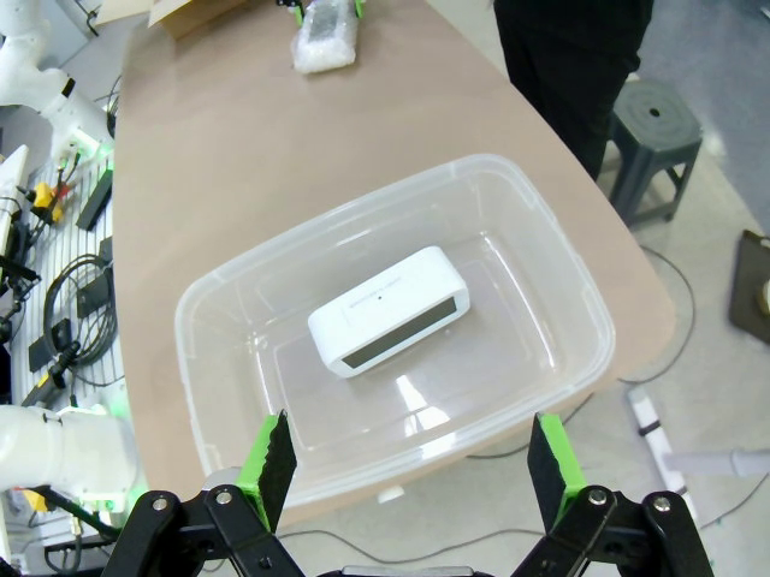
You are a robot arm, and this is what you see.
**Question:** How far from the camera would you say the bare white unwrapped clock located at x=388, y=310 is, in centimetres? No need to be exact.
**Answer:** About 35cm

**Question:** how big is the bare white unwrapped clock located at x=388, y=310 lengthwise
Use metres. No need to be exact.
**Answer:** About 0.13m

